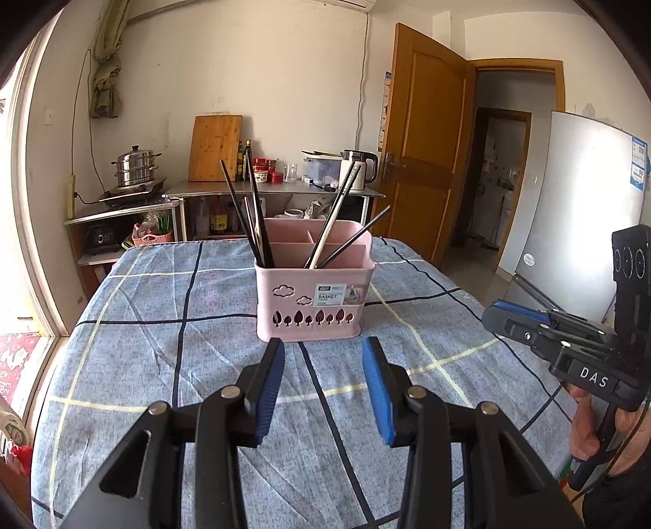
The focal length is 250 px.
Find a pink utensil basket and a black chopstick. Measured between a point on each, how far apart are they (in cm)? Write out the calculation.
Pink utensil basket: pixel (320, 304), depth ~ 31.6 cm
Black chopstick: pixel (256, 250), depth ~ 29.1 cm
Gap in the image plane ~ 10.0 cm
Depth gap = 31.6 - 29.1 = 2.5 cm
Straight-line distance = sqrt(gap in the image plane**2 + depth gap**2) = sqrt(10.0**2 + 2.5**2) = 10.3 cm
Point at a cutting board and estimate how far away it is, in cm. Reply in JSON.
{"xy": [215, 134], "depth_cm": 125.2}
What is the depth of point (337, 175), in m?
1.444
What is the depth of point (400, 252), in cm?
65.2
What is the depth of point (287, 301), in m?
0.305
